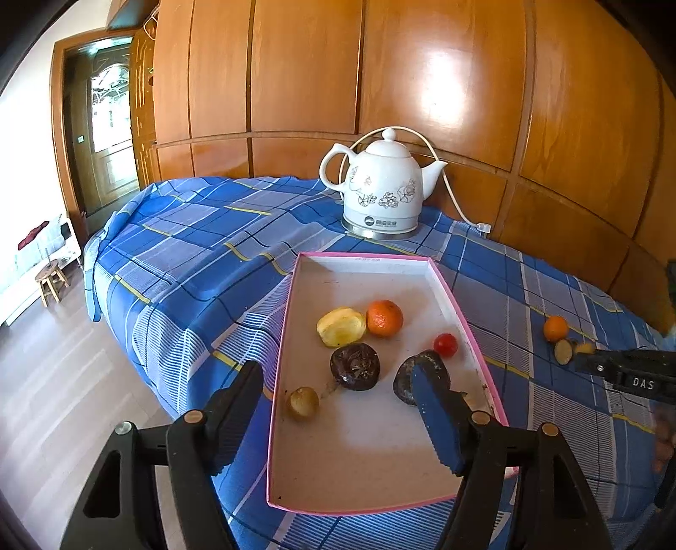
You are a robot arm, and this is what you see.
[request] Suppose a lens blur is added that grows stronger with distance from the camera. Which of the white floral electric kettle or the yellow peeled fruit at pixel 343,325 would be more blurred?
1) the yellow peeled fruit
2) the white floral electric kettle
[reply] 2
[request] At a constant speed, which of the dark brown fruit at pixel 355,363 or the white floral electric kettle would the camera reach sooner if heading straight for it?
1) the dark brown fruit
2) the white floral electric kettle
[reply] 1
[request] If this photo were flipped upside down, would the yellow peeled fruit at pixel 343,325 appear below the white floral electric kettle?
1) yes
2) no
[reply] 2
